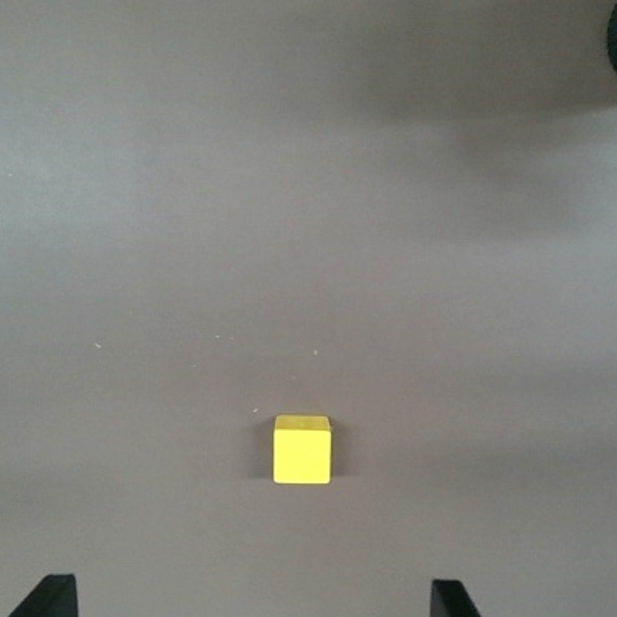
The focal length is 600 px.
Is the pointing axis of your fingers within 3 centimetres of the yellow block at <303, 439>? Reply YES or NO.
Answer:
NO.
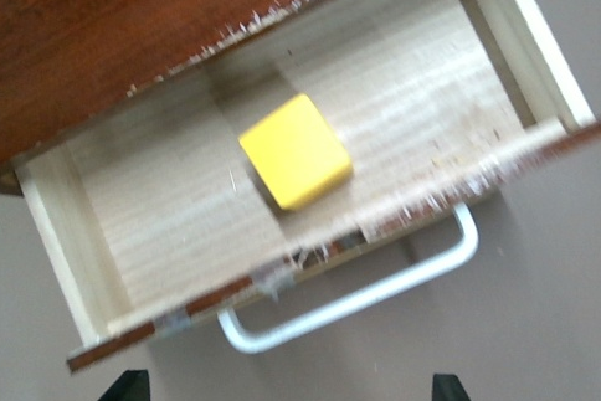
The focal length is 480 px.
Is the pointing axis of your fingers within 4 centimetres of the yellow block at <297, 155>? Reply YES or NO.
Answer:
NO.
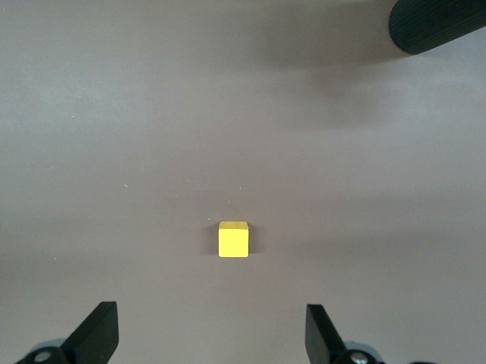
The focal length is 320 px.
Is the pointing axis of your fingers within 2 centimetres of the yellow block at <232, 231>? Reply YES or NO.
Answer:
NO.
